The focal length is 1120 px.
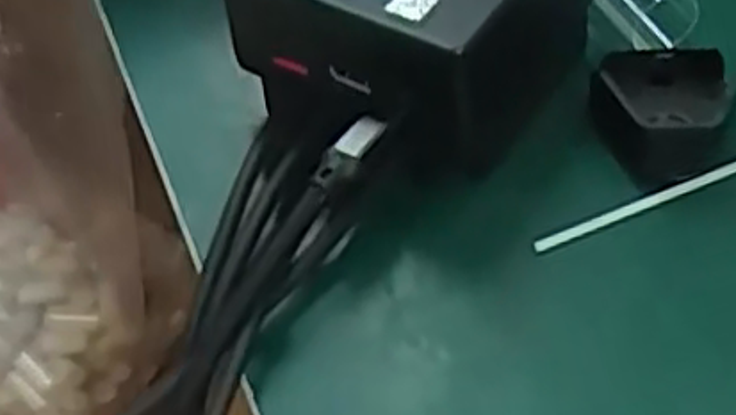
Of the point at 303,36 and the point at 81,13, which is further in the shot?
the point at 81,13

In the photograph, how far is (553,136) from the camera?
11.48 inches

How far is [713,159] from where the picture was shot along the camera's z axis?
0.280 meters

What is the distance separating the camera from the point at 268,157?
11.44 inches

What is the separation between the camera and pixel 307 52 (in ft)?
0.929

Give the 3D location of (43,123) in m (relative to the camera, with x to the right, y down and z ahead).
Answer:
(-0.302, -0.079, 1.067)

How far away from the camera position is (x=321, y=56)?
283 mm

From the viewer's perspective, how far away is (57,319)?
0.964m

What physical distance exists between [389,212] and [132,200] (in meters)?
0.853

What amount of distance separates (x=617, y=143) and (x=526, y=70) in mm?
30

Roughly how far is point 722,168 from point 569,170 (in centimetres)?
3.9

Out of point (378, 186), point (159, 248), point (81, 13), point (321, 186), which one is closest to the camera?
point (321, 186)

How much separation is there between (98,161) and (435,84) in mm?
853

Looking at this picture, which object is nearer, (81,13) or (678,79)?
(678,79)

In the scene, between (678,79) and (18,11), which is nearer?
(678,79)

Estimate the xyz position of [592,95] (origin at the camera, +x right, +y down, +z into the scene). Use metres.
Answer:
(0.060, -0.030, 0.295)

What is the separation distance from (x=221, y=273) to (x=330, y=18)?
6.8cm

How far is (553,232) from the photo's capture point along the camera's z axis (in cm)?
27.5

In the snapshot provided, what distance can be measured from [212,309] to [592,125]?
0.109 m

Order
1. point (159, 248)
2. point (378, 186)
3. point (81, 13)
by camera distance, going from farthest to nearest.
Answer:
point (159, 248), point (81, 13), point (378, 186)

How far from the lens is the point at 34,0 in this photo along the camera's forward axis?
3.172ft

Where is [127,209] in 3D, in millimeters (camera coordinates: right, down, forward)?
(-235, 1, 1120)

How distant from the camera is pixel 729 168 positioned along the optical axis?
0.282m
